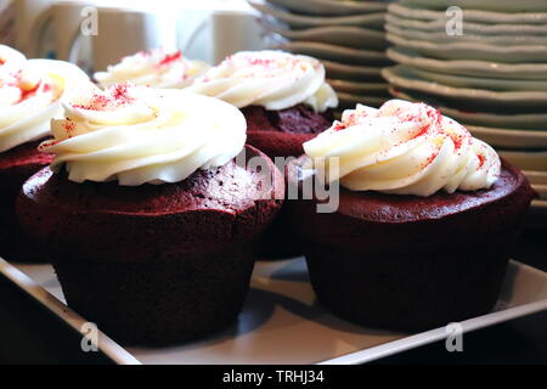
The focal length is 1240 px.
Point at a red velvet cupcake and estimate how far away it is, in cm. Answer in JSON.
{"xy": [151, 212], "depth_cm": 35.7}
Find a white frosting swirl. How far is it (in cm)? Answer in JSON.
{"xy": [142, 135], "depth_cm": 36.6}
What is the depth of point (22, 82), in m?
0.45
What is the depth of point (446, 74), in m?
0.44
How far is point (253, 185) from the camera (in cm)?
37.9
